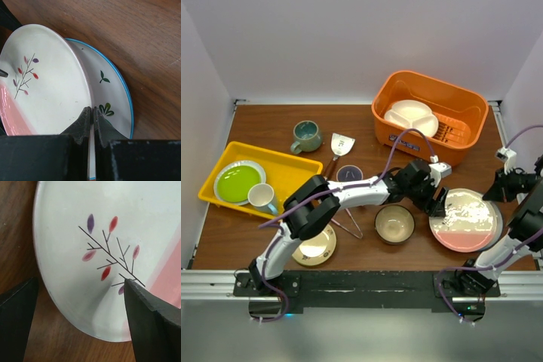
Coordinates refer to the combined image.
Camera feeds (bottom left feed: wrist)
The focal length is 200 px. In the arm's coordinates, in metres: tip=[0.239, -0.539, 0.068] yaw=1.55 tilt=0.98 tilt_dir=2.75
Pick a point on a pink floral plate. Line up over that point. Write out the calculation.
Pink floral plate: at (128, 218)
Spot straight below the gripper: (80, 282)
Error right in the image ≈ 0.044 m
Error up in the image ≈ 0.053 m
Image right, in the arm's axes = (cos(yaw), sin(yaw)) = (cos(1.55), sin(1.55)) = (0.021, 1.000)
Image up, in the arm's axes = (-sin(yaw), cos(yaw)) = (-1.000, 0.021)
Move = error right × image right + error up × image up = 0.044 × (0.021, 1.000) + 0.053 × (-1.000, 0.021) = (-0.052, 0.045) m
Goal = tip + move = (0.239, -0.539) + (-0.052, 0.045) = (0.187, -0.494) m
Length of the move = √((-0.052)² + 0.045²) = 0.069 m
Already lined up (within 0.02 m)? 0.069 ≥ 0.02, so no
